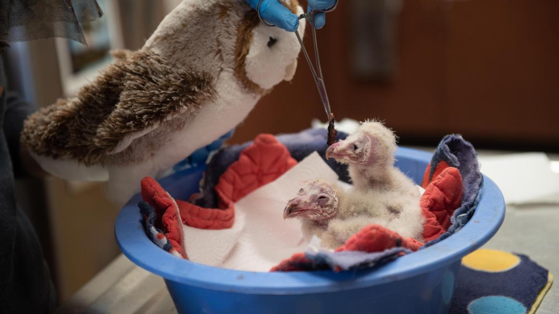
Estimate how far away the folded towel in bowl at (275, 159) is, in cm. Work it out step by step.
Edges: (140, 200), (477, 198)
Real span ≈ 29.2 cm
Apparent span = √((477 - 140)² + (200 - 198)²) = 337 px
Focal length ≈ 1300 px
Distance = focal length × real span / apparent span = 1300 × 29.2 / 337 = 112.6 cm
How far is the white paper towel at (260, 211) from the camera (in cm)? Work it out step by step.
Edges: (189, 259), (338, 176)
Real span ≈ 16.1 cm
Apparent span = √((338 - 189)² + (259 - 176)²) = 171 px
Distance = focal length × real span / apparent span = 1300 × 16.1 / 171 = 122.4 cm
